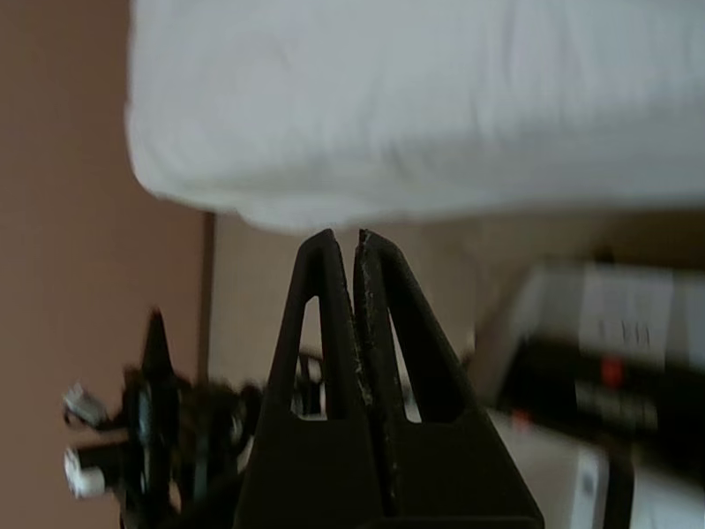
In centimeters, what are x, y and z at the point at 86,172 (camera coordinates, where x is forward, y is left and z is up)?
(181.3, 87.5, 30.1)

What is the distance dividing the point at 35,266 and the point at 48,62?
647 millimetres

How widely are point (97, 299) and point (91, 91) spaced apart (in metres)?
0.687

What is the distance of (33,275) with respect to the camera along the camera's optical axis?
5.630 feet

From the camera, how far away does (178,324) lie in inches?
78.78

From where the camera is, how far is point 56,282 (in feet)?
5.773

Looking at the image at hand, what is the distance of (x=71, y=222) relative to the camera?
178.6 cm

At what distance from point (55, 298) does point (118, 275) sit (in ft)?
0.699

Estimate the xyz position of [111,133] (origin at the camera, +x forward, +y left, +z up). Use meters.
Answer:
(1.859, 0.808, 0.437)

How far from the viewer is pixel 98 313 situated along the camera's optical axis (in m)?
1.839

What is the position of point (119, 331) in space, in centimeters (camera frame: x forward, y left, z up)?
(188.4, 79.5, -22.8)

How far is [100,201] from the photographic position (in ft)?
6.040

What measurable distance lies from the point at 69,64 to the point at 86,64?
0.054 meters

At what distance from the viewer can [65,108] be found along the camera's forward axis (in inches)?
69.84

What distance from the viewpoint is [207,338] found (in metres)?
2.079

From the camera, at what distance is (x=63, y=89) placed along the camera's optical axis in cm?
177.0
